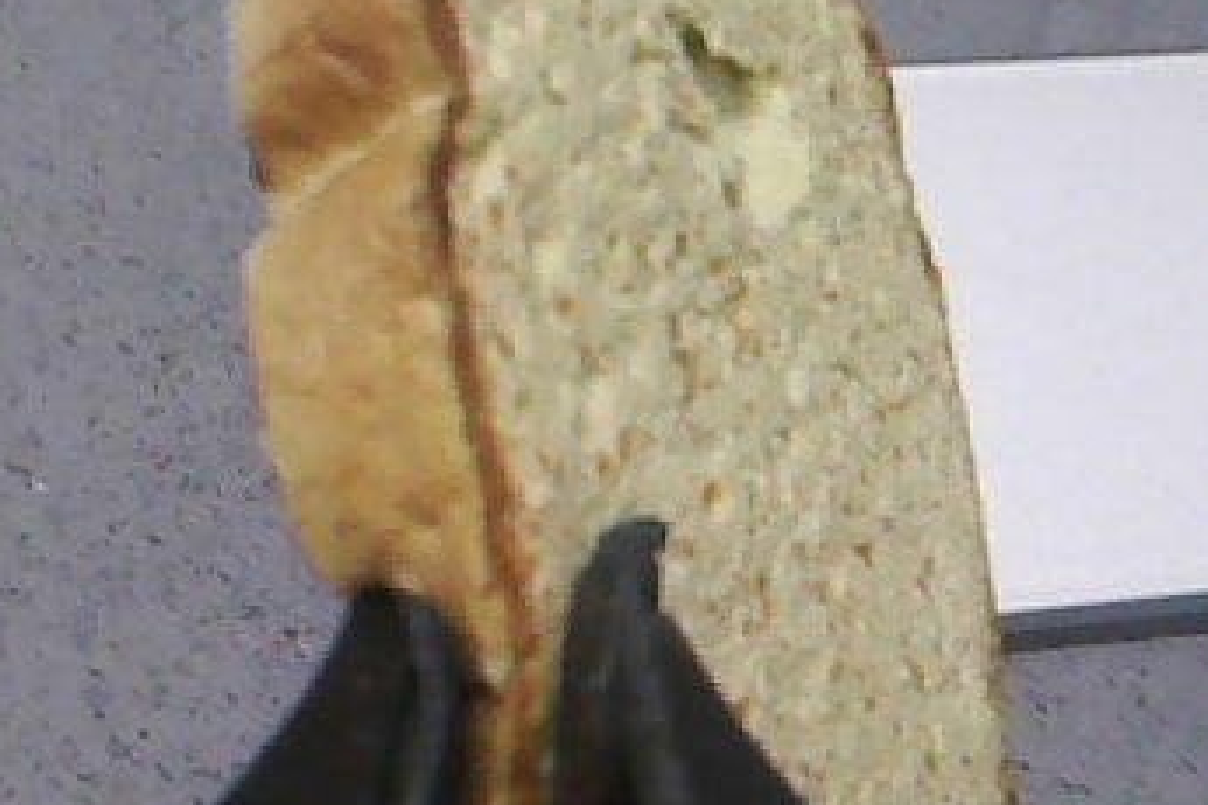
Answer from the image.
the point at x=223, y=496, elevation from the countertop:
0.0 cm
